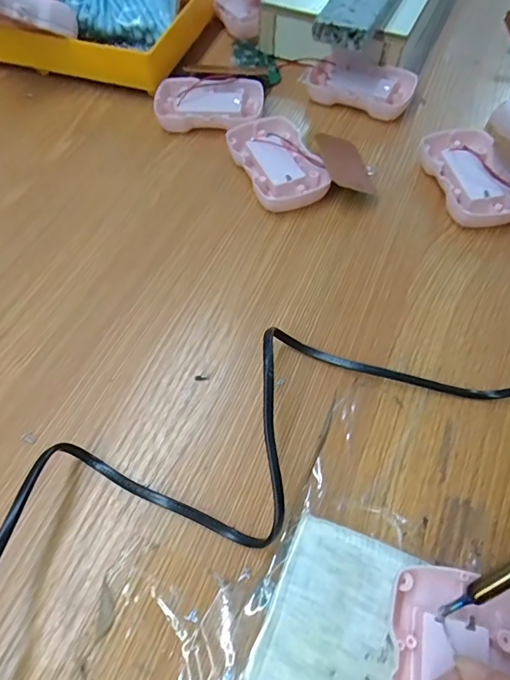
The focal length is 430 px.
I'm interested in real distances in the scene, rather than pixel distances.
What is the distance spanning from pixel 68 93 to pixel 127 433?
32.8 cm

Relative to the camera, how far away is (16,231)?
305 mm

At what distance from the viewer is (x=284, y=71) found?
1.293 feet

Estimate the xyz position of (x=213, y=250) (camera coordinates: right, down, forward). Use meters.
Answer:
(-0.029, -0.062, 0.299)

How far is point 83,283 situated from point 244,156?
0.497ft

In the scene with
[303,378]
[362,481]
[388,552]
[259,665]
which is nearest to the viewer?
[259,665]

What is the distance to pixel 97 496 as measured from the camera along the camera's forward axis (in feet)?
0.714

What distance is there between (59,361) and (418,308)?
0.223m

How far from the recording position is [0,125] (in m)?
0.366

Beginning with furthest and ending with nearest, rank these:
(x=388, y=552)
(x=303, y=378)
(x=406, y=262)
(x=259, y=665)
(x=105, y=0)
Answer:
(x=105, y=0)
(x=406, y=262)
(x=303, y=378)
(x=388, y=552)
(x=259, y=665)

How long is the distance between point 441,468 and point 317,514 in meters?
0.070

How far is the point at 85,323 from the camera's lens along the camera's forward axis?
266 millimetres

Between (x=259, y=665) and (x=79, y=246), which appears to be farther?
(x=79, y=246)

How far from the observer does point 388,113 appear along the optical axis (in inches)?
13.83

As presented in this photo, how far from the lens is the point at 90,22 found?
14.93 inches

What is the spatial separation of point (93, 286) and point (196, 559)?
0.579 ft

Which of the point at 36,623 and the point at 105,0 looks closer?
the point at 36,623

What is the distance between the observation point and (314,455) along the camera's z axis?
0.751 feet

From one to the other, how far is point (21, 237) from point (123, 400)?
5.93 inches

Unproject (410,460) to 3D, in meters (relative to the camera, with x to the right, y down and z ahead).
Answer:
(0.082, 0.063, 0.226)

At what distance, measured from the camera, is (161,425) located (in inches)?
9.27

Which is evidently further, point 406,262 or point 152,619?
point 406,262

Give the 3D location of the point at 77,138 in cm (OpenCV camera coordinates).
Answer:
(-14.8, -16.8, 35.8)
